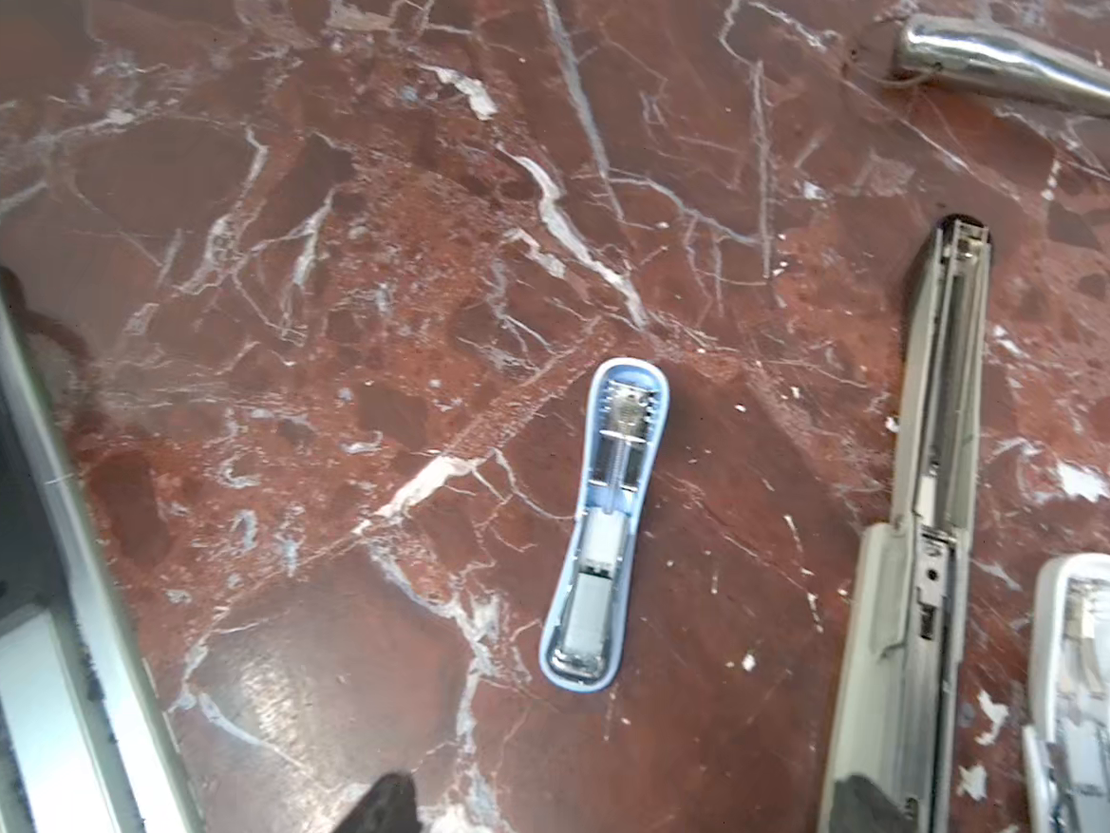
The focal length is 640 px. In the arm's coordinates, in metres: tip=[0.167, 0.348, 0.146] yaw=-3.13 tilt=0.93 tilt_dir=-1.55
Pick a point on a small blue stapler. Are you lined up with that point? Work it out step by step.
Small blue stapler: at (603, 535)
Going straight down, the gripper lands at: (613, 790)
Gap right in the image ≈ -0.003 m
Gap up in the image ≈ 0.078 m
Image right, in the arm's axes = (cos(yaw), sin(yaw)) = (cos(-3.13), sin(-3.13)) = (-1.000, -0.012)
Image up, in the arm's axes = (-sin(yaw), cos(yaw)) = (0.012, -1.000)
Move = gap right * image right + gap up * image up = -0.003 * (-1.000, -0.012) + 0.078 * (0.012, -1.000) = (0.004, -0.078) m
Goal = tip + move = (0.167, 0.348) + (0.004, -0.078) = (0.171, 0.270) m
Length of the move = sqrt(0.004^2 + (-0.078)^2) = 0.078 m
Lined up (within 0.02 m)? 0.078 >= 0.02, so no
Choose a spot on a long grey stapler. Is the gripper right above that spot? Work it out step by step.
Long grey stapler: at (935, 416)
Going straight down, the gripper lands at: (613, 790)
Gap right in the image ≈ 0.128 m
Gap up in the image ≈ 0.121 m
Image right, in the arm's axes = (cos(yaw), sin(yaw)) = (cos(-3.13), sin(-3.13)) = (-1.000, -0.012)
Image up, in the arm's axes = (-sin(yaw), cos(yaw)) = (0.012, -1.000)
Move = gap right * image right + gap up * image up = 0.128 * (-1.000, -0.012) + 0.121 * (0.012, -1.000) = (-0.127, -0.123) m
Goal = tip + move = (0.167, 0.348) + (-0.127, -0.123) = (0.040, 0.225) m
Length of the move = sqrt((-0.127)^2 + (-0.123)^2) = 0.177 m
Lined up (within 0.02 m)? 0.177 >= 0.02, so no
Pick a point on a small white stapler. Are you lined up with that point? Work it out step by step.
Small white stapler: at (1082, 729)
Going straight down, the gripper lands at: (613, 790)
Gap right in the image ≈ 0.157 m
Gap up in the image ≈ 0.015 m
Image right, in the arm's axes = (cos(yaw), sin(yaw)) = (cos(-3.13), sin(-3.13)) = (-1.000, -0.012)
Image up, in the arm's axes = (-sin(yaw), cos(yaw)) = (0.012, -1.000)
Move = gap right * image right + gap up * image up = 0.157 * (-1.000, -0.012) + 0.015 * (0.012, -1.000) = (-0.157, -0.017) m
Goal = tip + move = (0.167, 0.348) + (-0.157, -0.017) = (0.010, 0.331) m
Length of the move = sqrt((-0.157)^2 + (-0.017)^2) = 0.158 m
Lined up (within 0.02 m)? 0.158 >= 0.02, so no
